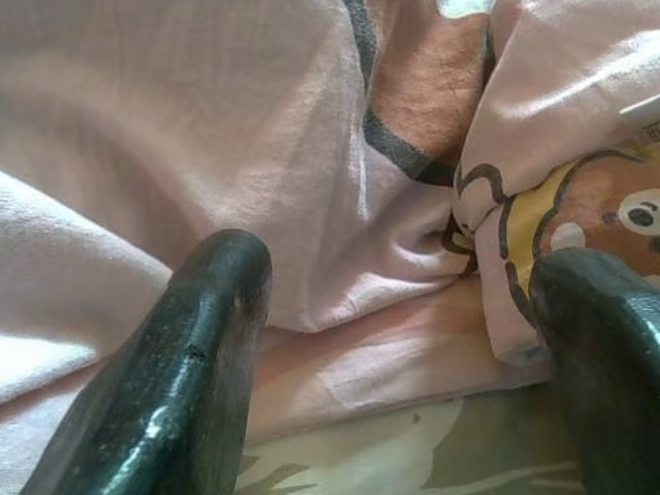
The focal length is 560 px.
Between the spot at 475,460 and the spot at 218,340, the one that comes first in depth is the spot at 218,340.
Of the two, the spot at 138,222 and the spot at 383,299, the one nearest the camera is the spot at 138,222.
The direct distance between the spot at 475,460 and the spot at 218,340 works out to 0.136m.
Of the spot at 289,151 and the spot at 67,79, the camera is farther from the spot at 289,151.
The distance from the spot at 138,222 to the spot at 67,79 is 0.037m.
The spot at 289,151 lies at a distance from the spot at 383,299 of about 0.059m.
